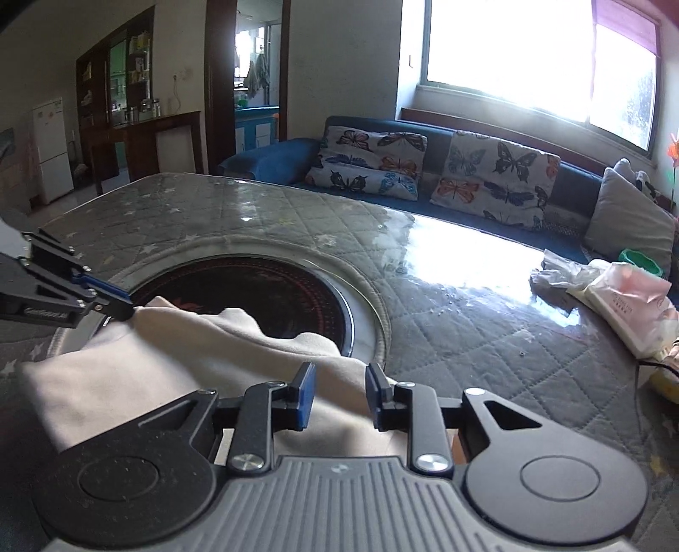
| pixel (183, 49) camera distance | 190.9 cm. |
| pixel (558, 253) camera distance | 115.9 cm. |
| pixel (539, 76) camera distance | 163.7 cm. |
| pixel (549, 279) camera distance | 31.9 cm. |
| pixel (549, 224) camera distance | 138.2 cm. |
